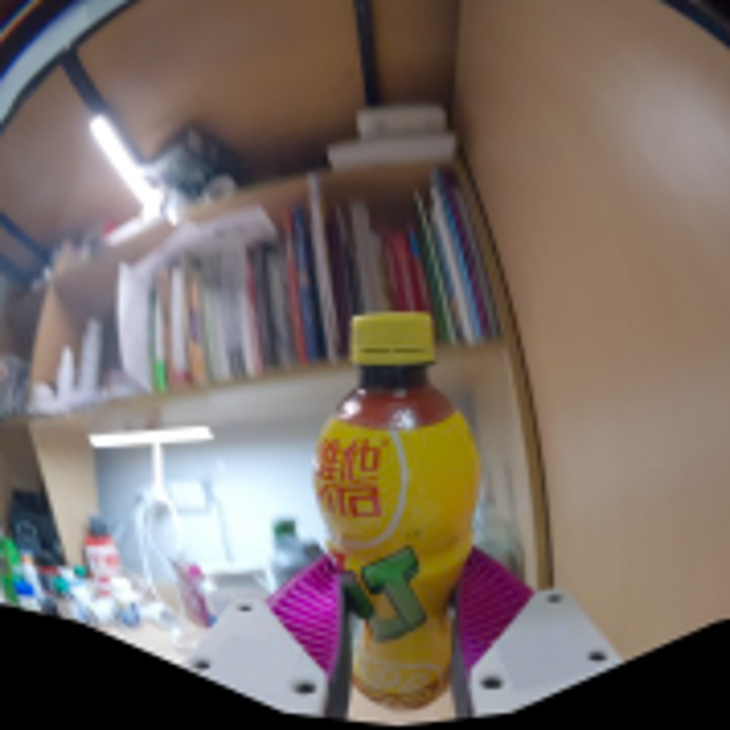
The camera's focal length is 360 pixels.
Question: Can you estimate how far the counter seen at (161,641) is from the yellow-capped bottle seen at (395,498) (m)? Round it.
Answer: 0.74

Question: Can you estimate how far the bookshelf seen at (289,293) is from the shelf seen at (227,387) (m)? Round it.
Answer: 0.18

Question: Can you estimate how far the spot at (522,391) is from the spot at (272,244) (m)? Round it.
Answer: 0.47

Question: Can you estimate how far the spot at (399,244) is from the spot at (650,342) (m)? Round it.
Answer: 0.44

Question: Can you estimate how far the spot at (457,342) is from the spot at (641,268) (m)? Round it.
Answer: 0.31

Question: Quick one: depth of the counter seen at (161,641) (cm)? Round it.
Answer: 44

